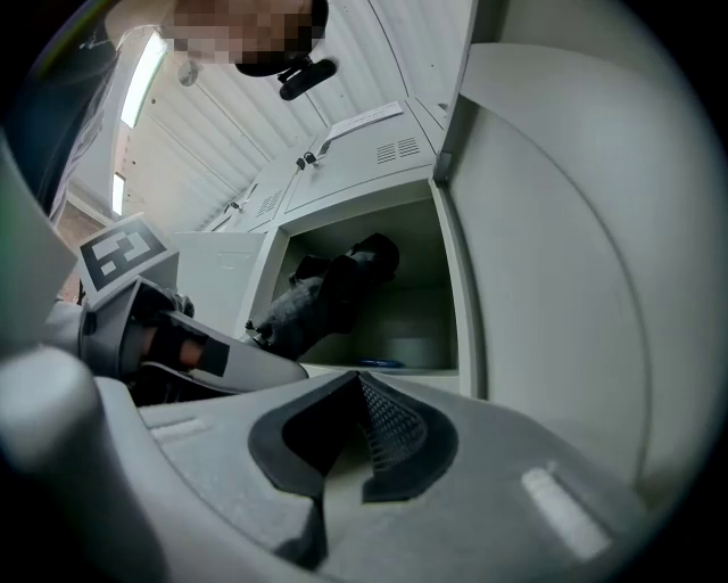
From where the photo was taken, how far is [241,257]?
0.25m

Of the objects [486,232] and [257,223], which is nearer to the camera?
[486,232]

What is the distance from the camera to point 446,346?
1.457 ft

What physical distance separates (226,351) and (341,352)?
0.42 m

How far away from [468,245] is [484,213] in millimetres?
30

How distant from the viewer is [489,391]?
0.09 m

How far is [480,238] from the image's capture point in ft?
0.38

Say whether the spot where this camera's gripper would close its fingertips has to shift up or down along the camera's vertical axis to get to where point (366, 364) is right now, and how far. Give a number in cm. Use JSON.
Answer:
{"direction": "down", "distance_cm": 13.9}

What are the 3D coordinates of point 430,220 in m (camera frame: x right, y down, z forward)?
(0.112, -0.117, 0.267)

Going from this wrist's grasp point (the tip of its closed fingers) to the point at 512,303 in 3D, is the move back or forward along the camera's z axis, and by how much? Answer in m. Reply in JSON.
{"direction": "back", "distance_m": 0.026}

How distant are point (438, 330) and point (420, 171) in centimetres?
41.7

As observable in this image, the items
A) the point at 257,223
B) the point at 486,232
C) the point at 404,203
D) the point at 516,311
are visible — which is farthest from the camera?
the point at 257,223

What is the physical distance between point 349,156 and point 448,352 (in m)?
0.52

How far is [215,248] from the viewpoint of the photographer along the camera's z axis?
256 millimetres

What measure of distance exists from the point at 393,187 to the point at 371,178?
0.05 meters

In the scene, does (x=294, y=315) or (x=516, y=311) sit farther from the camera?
(x=294, y=315)

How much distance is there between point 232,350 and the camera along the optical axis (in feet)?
0.27

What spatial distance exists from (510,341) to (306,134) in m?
1.92

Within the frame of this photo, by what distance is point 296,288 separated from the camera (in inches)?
6.37

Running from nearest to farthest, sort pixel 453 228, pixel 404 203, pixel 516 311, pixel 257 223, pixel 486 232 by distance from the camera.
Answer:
pixel 516 311 < pixel 486 232 < pixel 453 228 < pixel 404 203 < pixel 257 223

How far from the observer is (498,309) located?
0.09 meters

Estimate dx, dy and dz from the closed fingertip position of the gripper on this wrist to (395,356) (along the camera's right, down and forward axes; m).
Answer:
(0.100, 0.147, 0.380)

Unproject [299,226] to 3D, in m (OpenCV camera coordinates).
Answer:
(-0.105, -0.104, 0.262)

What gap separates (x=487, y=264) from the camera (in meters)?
0.11

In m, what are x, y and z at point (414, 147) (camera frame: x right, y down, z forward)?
(0.077, -0.216, 0.212)

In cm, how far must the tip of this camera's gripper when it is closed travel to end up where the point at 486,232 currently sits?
13.5
